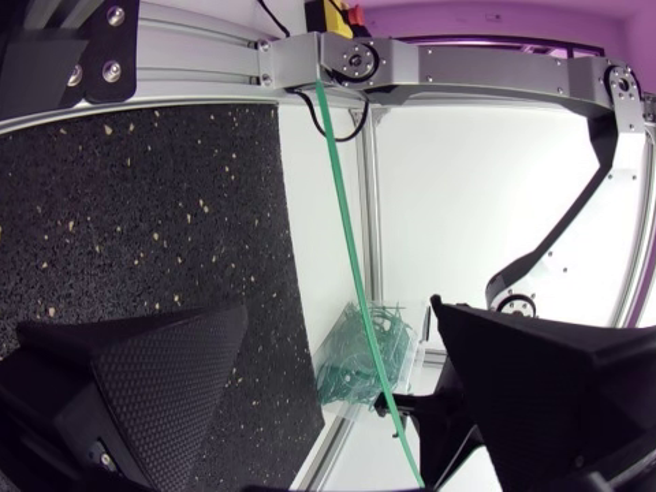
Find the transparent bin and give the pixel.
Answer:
[366,358]

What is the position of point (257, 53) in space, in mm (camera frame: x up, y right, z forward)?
(194, -75, 268)

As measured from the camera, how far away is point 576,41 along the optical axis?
5.231 feet

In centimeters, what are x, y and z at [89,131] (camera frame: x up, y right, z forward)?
(7.3, -16.1, 15.2)

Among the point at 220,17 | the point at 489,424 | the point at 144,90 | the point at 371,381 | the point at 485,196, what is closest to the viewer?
the point at 489,424

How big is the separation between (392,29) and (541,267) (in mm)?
2782

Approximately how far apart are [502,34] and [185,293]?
2.919 meters

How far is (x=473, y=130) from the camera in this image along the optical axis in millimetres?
607

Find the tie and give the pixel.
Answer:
(347, 234)

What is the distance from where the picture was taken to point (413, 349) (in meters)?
0.490

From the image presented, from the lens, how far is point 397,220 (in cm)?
75.9

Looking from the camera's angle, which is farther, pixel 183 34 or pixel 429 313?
pixel 429 313

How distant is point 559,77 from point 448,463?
13.40 inches

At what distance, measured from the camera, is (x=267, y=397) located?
377mm

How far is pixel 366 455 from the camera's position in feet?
1.970

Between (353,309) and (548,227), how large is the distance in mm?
509

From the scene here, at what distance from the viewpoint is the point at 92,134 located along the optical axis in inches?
6.06

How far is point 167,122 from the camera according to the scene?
21.5cm

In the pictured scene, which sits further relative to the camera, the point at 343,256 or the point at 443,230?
the point at 443,230
